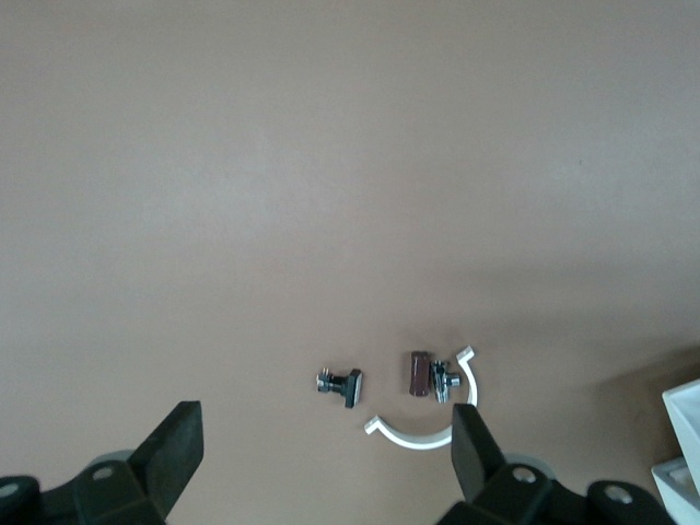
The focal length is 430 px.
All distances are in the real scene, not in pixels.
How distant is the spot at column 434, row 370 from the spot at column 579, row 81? 453 mm
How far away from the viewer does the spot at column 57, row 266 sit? 658 mm
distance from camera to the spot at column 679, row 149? 581 mm
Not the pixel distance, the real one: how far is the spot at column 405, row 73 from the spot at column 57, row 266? 604 mm
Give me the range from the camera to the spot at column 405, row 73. 595 mm
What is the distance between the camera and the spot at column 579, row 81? 581 mm
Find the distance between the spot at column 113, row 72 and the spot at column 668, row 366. 924 mm
